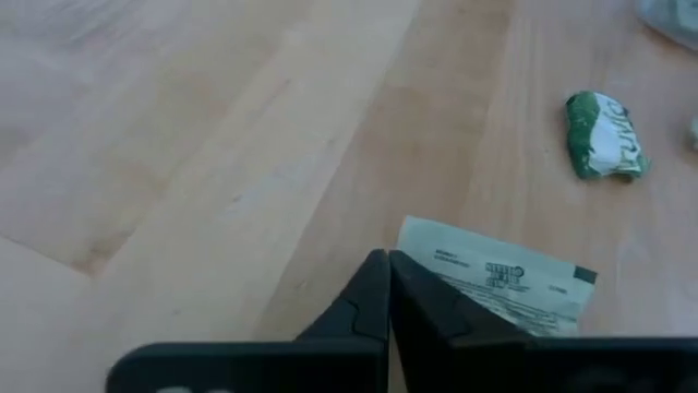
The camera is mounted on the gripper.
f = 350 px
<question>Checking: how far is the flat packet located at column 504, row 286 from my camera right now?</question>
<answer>10.2cm</answer>
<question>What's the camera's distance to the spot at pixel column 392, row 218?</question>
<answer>10.5cm</answer>
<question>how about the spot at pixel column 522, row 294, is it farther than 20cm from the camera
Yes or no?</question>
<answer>No</answer>
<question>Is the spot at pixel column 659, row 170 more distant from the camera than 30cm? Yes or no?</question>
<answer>No</answer>
